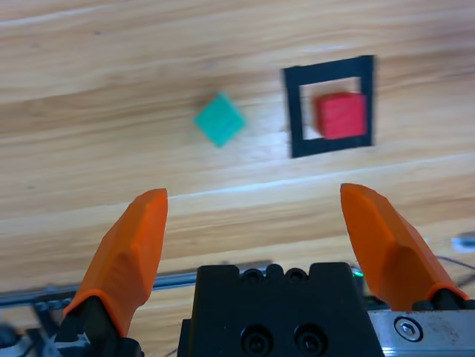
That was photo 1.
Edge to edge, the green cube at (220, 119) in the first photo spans 1.7 inches.
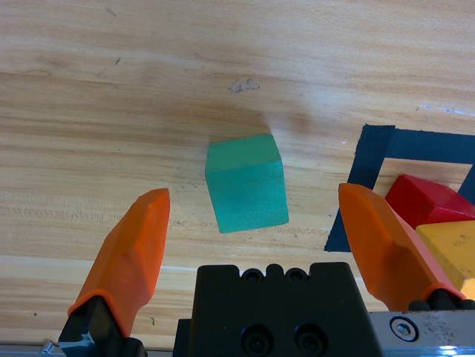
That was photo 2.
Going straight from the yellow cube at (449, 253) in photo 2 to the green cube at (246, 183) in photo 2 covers 4.3 inches.
